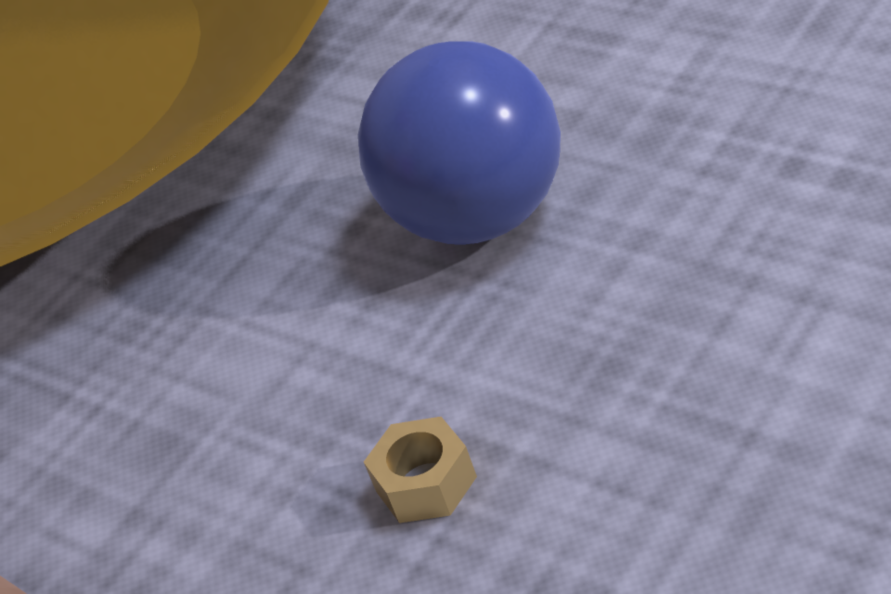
Operator: How far is the nut at (415, 452) from me, looking through this camera in cm? Number only.
Robot: 32.8
Operator: For pixel (487, 590) and pixel (710, 5), which is farther from the camera?
Robot: pixel (710, 5)
Operator: I need the actual distance from the ball at (458, 142) to the nut at (415, 452), not the on-screen one. In cm, please. Number only.
Robot: 5.9
Operator: What's the range from the camera to pixel (847, 346) in cm? Number only.
Robot: 32.6
Operator: Please determine how far apart pixel (450, 103) and pixel (584, 411) are. In cm, please. Number only.
Robot: 6.3
